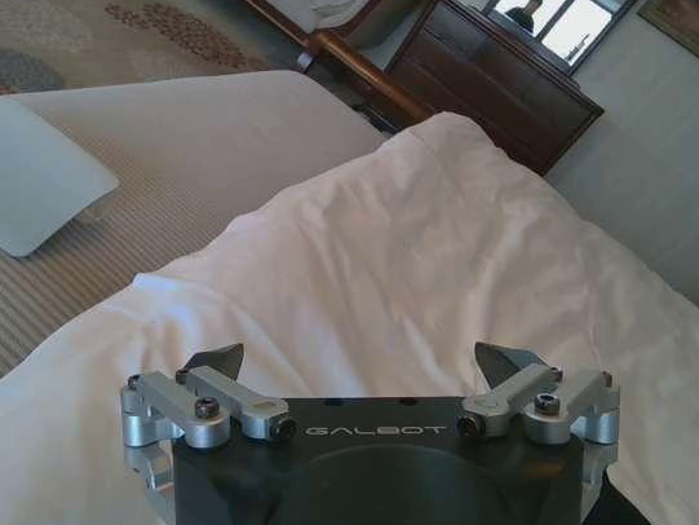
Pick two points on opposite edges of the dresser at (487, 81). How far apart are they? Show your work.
True span ≈ 108.8 cm
Edges: (412, 31), (575, 140)
Span in pixels = √((575 - 412)² + (140 - 31)²) = 196 px
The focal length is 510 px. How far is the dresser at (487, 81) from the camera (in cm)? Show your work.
Depth = focal length × true span / span in pixels = 510 × 108.8 / 196 = 283.1 cm
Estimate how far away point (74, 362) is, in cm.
29.3
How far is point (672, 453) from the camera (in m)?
0.66
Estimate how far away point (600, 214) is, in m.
3.26
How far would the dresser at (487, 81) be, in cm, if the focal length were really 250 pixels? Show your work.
Depth = focal length × true span / span in pixels = 250 × 108.8 / 196 = 138.8 cm
